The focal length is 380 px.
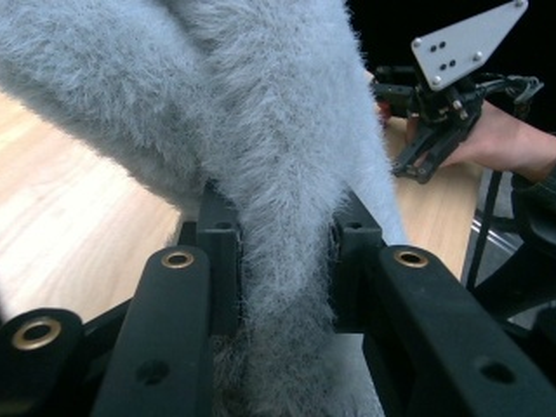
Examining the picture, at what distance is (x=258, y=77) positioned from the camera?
89 mm

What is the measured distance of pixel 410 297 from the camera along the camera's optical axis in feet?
0.22

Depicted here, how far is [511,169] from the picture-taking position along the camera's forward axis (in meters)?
0.40

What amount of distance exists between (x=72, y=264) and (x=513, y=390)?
0.902ft

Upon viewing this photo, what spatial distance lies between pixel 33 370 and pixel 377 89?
1.323 ft

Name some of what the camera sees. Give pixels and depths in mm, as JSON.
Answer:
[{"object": "mitten", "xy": [261, 157], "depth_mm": 91}]

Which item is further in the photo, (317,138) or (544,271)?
(544,271)

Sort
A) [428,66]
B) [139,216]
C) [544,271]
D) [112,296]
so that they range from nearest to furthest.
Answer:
1. [112,296]
2. [139,216]
3. [428,66]
4. [544,271]

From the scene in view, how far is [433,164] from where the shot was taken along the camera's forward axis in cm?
35.5

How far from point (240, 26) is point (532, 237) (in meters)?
0.45

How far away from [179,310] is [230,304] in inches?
1.02

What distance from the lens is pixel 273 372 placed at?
0.295ft

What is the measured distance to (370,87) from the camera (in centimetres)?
40.2

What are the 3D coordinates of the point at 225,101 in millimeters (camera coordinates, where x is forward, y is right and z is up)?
(91, -13, 26)

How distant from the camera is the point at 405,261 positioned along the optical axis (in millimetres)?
80

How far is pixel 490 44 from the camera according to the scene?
1.038 feet

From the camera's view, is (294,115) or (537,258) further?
(537,258)

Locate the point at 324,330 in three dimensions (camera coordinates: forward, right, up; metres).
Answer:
(0.091, 0.011, -0.029)
